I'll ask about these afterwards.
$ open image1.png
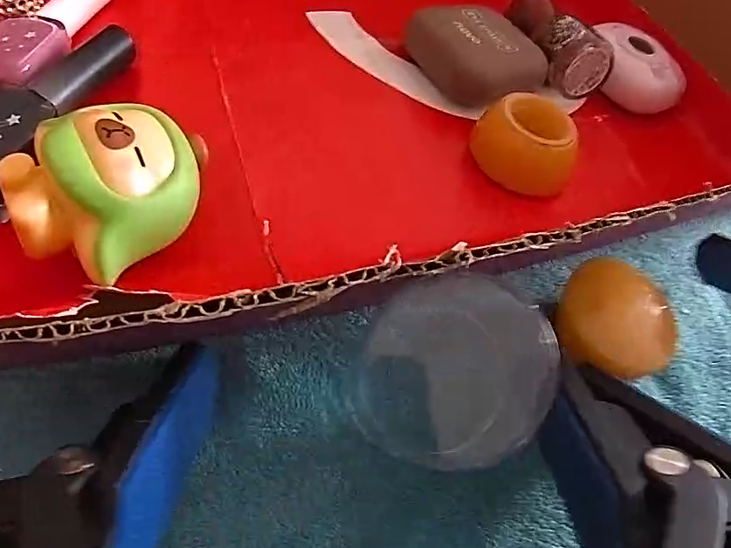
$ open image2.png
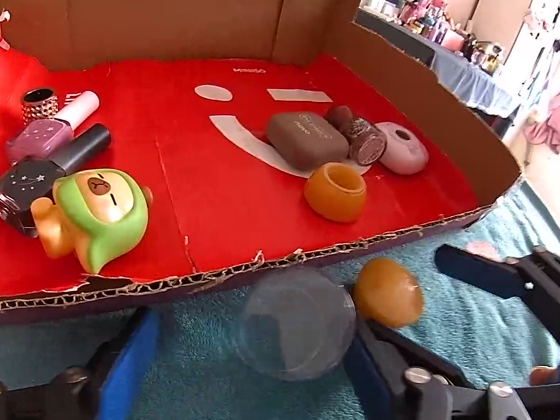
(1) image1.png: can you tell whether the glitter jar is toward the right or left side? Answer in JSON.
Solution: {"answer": "right"}
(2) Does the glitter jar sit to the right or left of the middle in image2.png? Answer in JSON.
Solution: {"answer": "right"}
